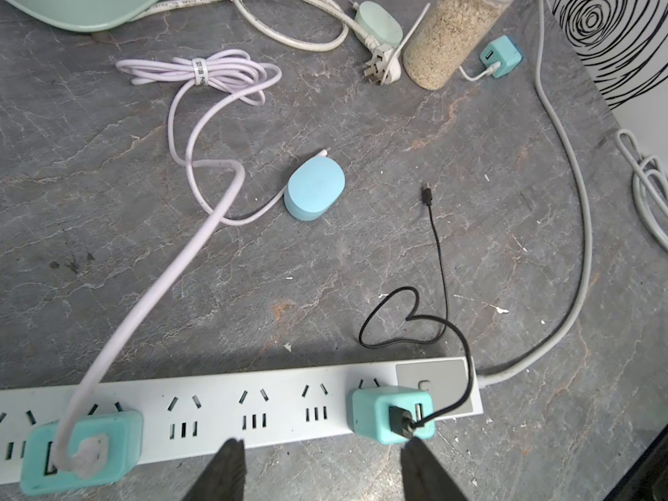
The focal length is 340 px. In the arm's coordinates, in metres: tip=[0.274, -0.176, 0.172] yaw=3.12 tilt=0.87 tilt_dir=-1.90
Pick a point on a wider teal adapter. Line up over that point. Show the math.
Wider teal adapter: pixel (126, 442)
Spot straight below the gripper: (250, 413)
Error right in the picture ~ -0.064 m
Error up in the picture ~ -0.007 m
Picture right, in the arm's axes = (cos(yaw), sin(yaw)) = (cos(3.12), sin(3.12)) = (-1.000, 0.022)
Picture up, in the arm's axes = (-sin(yaw), cos(yaw)) = (-0.022, -1.000)
Move = error right * picture right + error up * picture up = -0.064 * (-1.000, 0.022) + (-0.007) * (-0.022, -1.000) = (0.064, 0.006) m
New position = tip + move = (0.274, -0.176) + (0.064, 0.006) = (0.338, -0.170) m
Distance to move = sqrt(0.064**2 + 0.006**2) = 0.064 m
Already lined up (within 0.02 m)? 0.064 >= 0.02, so no
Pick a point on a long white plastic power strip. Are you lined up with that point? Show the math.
Long white plastic power strip: pixel (218, 397)
Spot straight below the gripper: (250, 413)
Error right in the picture ~ -0.021 m
Error up in the picture ~ 0.010 m
Picture right, in the arm's axes = (cos(yaw), sin(yaw)) = (cos(3.12), sin(3.12)) = (-1.000, 0.022)
Picture up, in the arm's axes = (-sin(yaw), cos(yaw)) = (-0.022, -1.000)
Move = error right * picture right + error up * picture up = -0.021 * (-1.000, 0.022) + 0.010 * (-0.022, -1.000) = (0.021, -0.010) m
New position = tip + move = (0.274, -0.176) + (0.021, -0.010) = (0.295, -0.186) m
Distance to move = sqrt(0.021**2 + (-0.010)**2) = 0.023 m
Lined up (within 0.02 m)? 0.023 >= 0.02, so no
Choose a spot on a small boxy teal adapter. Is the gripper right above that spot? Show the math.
Small boxy teal adapter: pixel (374, 413)
Spot straight below the gripper: (250, 413)
Error right in the picture ~ 0.066 m
Error up in the picture ~ 0.000 m
Picture right, in the arm's axes = (cos(yaw), sin(yaw)) = (cos(3.12), sin(3.12)) = (-1.000, 0.022)
Picture up, in the arm's axes = (-sin(yaw), cos(yaw)) = (-0.022, -1.000)
Move = error right * picture right + error up * picture up = 0.066 * (-1.000, 0.022) + 0.000 * (-0.022, -1.000) = (-0.066, 0.001) m
New position = tip + move = (0.274, -0.176) + (-0.066, 0.001) = (0.208, -0.175) m
Distance to move = sqrt((-0.066)**2 + 0.001**2) = 0.066 m
Lined up (within 0.02 m)? 0.066 >= 0.02, so no
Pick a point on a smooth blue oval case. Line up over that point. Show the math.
Smooth blue oval case: pixel (315, 191)
Spot straight below the gripper: (250, 413)
Error right in the picture ~ 0.045 m
Error up in the picture ~ 0.164 m
Picture right, in the arm's axes = (cos(yaw), sin(yaw)) = (cos(3.12), sin(3.12)) = (-1.000, 0.022)
Picture up, in the arm's axes = (-sin(yaw), cos(yaw)) = (-0.022, -1.000)
Move = error right * picture right + error up * picture up = 0.045 * (-1.000, 0.022) + 0.164 * (-0.022, -1.000) = (-0.049, -0.163) m
New position = tip + move = (0.274, -0.176) + (-0.049, -0.163) = (0.225, -0.339) m
Distance to move = sqrt((-0.049)**2 + (-0.163)**2) = 0.170 m
Already lined up (within 0.02 m)? 0.170 >= 0.02, so no
